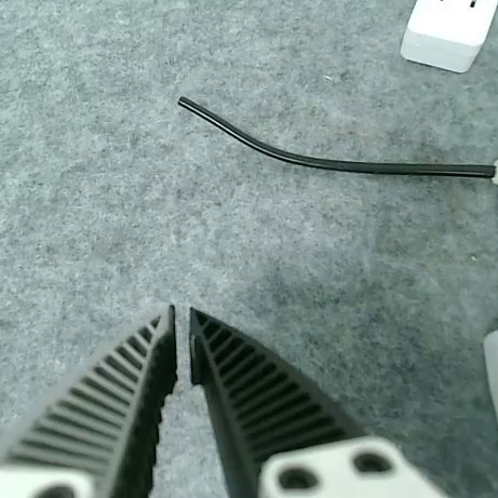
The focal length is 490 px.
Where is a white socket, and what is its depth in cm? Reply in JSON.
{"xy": [452, 21], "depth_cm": 19.2}
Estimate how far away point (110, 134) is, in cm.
22.0
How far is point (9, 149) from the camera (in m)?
0.23
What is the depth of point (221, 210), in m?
0.20
